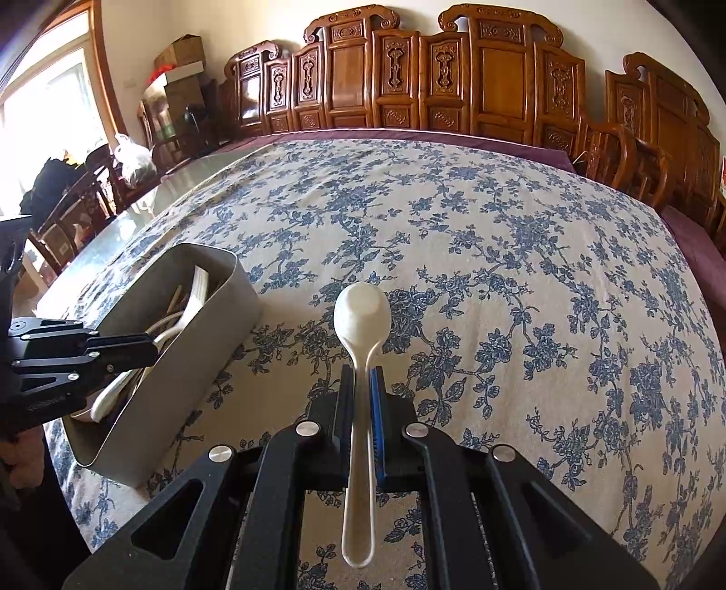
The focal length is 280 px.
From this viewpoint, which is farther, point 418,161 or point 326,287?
point 418,161

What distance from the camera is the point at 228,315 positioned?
19.0cm

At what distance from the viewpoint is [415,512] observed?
0.390ft

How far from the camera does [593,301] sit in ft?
0.63

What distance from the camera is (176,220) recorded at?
423 millimetres

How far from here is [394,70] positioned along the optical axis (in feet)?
2.95

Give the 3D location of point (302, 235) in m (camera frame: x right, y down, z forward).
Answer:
(-0.066, -0.080, 0.305)

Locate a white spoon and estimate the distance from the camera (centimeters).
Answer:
(361, 317), 13.7 centimeters

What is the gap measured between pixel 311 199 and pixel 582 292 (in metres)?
0.35

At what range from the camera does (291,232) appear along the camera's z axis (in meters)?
0.32

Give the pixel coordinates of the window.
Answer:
(45, 113)

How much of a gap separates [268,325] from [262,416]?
3.14 inches

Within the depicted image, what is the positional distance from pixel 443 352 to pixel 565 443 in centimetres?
10.8

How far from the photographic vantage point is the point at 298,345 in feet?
0.67

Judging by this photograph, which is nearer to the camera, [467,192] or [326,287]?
[326,287]

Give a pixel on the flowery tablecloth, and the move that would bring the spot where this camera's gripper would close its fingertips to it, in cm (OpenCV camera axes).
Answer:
(499, 272), offset (12.4, -6.7, 10.1)

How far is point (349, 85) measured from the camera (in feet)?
3.37

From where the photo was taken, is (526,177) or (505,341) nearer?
(505,341)

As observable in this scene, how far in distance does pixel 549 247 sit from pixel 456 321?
158mm

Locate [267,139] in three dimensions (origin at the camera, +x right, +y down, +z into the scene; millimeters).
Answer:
(-506, -904, 1263)
